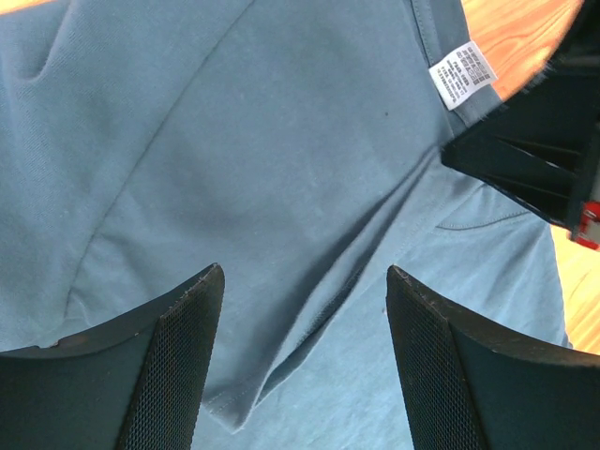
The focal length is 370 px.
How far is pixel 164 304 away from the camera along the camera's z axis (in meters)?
0.102

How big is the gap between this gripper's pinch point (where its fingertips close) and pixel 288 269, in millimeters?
48

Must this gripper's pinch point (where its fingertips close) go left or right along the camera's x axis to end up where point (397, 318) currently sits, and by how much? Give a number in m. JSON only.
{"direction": "right", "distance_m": 0.034}

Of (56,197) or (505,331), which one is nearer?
(505,331)

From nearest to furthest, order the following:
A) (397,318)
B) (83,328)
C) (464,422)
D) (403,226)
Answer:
(464,422), (397,318), (83,328), (403,226)

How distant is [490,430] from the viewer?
0.068 meters

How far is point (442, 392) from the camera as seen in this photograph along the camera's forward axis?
90 mm

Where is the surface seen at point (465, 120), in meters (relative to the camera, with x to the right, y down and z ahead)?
(0.095, -0.064, 0.216)

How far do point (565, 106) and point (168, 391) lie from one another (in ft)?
0.542

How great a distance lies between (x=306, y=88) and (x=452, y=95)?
87 mm

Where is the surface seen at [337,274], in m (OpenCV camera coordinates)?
(0.017, 0.026, 0.205)

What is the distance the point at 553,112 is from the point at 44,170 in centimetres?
20.3

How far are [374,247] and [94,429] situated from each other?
6.67 inches

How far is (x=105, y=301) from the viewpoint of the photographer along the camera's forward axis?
16.7 cm

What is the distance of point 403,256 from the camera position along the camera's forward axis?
0.730 ft

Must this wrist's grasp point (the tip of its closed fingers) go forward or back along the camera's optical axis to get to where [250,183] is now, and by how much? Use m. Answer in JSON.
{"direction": "forward", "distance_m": 0.030}

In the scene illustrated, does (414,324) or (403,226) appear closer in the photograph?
(414,324)

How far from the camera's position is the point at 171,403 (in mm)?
95

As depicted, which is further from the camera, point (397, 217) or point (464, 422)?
point (397, 217)

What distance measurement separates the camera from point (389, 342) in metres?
0.233

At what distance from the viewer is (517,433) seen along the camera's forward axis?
6.2 centimetres

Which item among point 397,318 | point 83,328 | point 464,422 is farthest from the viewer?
point 83,328

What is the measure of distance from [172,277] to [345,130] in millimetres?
115

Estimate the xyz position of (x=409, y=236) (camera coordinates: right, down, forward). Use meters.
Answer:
(0.062, 0.005, 0.221)

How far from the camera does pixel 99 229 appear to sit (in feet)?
0.519

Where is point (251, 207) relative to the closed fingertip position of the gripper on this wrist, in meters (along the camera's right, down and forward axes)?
(-0.026, -0.030, 0.033)

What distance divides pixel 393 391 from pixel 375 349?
0.128 ft
